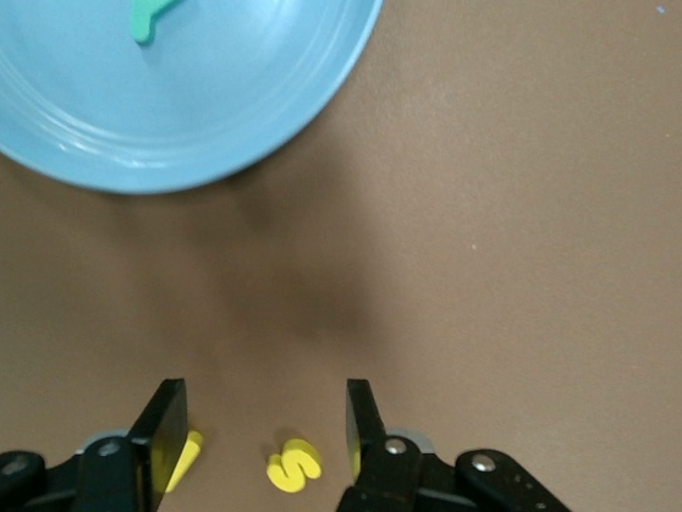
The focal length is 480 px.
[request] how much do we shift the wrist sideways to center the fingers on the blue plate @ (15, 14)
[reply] 10.6 centimeters left.
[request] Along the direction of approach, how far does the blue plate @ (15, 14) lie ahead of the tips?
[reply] 4.4 centimeters.
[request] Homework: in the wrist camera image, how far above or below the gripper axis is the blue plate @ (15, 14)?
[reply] 14.6 centimeters up.
